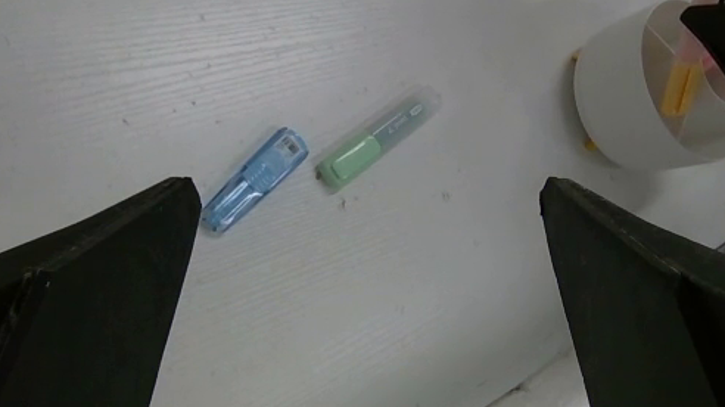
Give an estimate of the overall length of the blue marker at column 285, row 151. Report lengths in centimeters. Return JSON. -> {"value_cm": 8.2}
The blue marker at column 285, row 151 — how wide is it in reality in centimeters? Return JSON. -> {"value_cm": 2.4}
Looking at this photo, what's the depth of the green marker at column 392, row 126 in centimeters? Return JSON. -> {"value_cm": 44.4}
